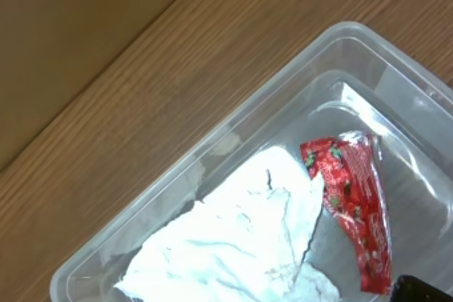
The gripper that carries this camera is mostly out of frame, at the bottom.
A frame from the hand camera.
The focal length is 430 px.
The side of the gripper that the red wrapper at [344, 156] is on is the right.
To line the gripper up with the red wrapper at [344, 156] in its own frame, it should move 13.9 centimetres right and 9.6 centimetres down.
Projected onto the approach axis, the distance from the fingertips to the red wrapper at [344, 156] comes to 25.8 centimetres.
